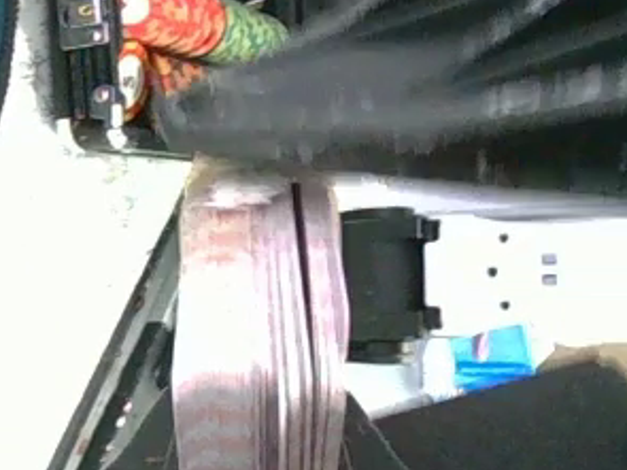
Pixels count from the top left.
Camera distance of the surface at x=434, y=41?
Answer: 12.9 centimeters
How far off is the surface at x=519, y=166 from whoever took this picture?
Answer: 10.5 centimeters
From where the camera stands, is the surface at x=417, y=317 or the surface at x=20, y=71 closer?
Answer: the surface at x=20, y=71
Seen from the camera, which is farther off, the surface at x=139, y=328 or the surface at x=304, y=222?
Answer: the surface at x=139, y=328
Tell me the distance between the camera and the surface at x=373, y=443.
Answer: 11.2 centimeters
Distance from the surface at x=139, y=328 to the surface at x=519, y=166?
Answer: 41.6 centimeters
